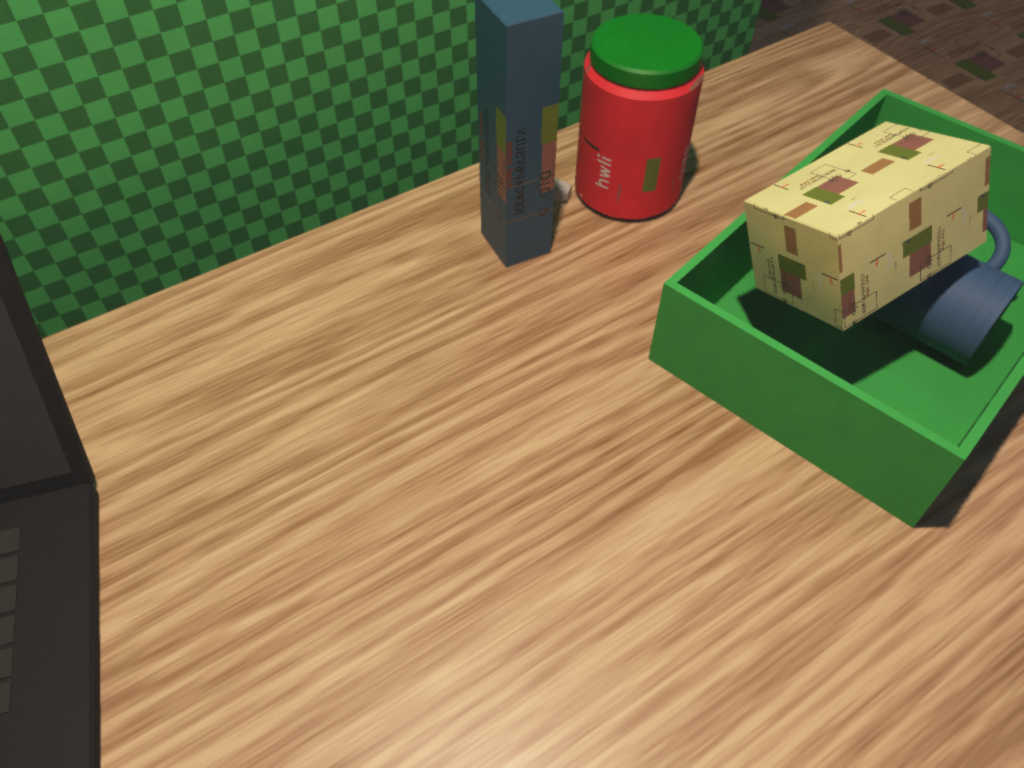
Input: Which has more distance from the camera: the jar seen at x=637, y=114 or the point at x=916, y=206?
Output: jar seen at x=637, y=114
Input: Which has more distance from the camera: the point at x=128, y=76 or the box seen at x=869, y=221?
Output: point at x=128, y=76
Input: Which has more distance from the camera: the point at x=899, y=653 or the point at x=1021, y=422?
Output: point at x=1021, y=422
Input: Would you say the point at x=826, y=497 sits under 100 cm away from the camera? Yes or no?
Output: Yes.
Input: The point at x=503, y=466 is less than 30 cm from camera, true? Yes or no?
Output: No.
